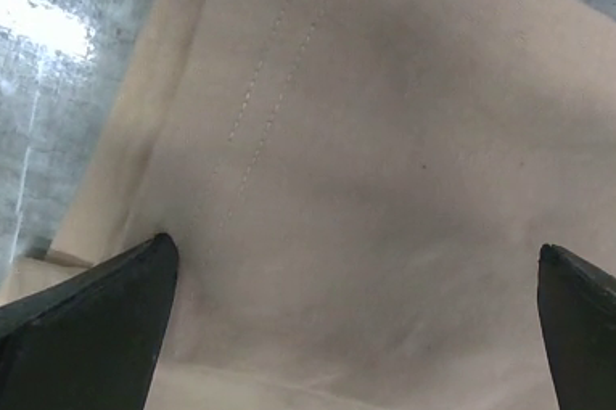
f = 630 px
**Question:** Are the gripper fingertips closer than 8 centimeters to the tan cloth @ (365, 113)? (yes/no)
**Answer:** Yes

